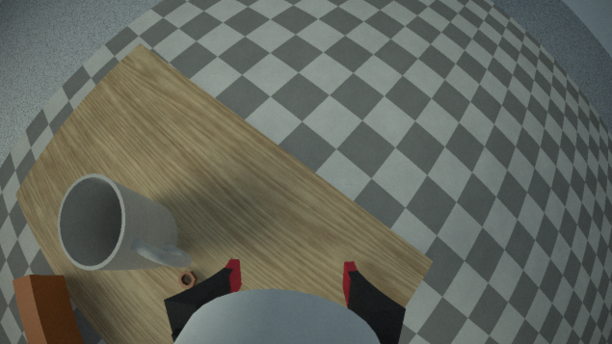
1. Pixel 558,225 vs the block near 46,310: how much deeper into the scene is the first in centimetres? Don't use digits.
Twelve centimetres
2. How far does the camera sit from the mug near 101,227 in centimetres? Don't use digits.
Twenty-one centimetres
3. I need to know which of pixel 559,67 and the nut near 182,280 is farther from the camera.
Pixel 559,67
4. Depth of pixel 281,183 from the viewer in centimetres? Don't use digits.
Twenty-seven centimetres
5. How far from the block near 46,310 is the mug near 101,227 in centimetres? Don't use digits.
Thirteen centimetres
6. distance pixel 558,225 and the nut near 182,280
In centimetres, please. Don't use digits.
Fifty-one centimetres
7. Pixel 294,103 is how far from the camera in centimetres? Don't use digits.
Thirty centimetres
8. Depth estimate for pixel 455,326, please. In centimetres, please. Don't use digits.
Twenty-four centimetres
